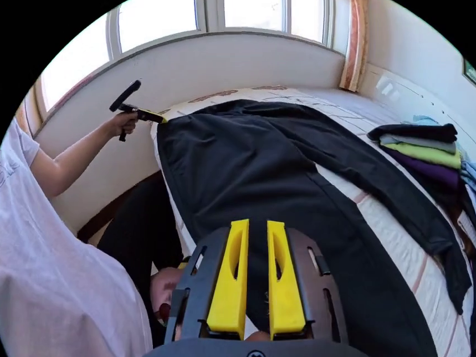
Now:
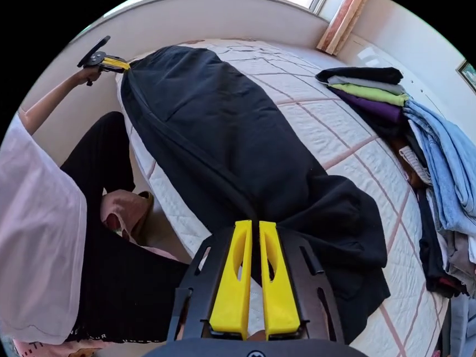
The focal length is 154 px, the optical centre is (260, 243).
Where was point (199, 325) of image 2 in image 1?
on the gripper
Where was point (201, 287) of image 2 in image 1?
on the gripper
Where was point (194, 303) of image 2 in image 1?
on the gripper
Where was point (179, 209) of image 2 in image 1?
out of view
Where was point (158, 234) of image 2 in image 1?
hidden
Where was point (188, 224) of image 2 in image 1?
out of view
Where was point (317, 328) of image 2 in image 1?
on the gripper
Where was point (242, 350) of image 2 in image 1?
on the gripper
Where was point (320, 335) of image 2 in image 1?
on the gripper
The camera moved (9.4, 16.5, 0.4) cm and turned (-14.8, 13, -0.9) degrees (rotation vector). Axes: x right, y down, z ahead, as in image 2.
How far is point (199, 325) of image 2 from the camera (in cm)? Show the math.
Same point in image 1: it moves with the camera, so can't triangulate
Depth by eye ≈ 6.0 cm
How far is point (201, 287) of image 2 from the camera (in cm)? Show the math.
Same point in image 1: it moves with the camera, so can't triangulate
Depth by eye ≈ 7.5 cm
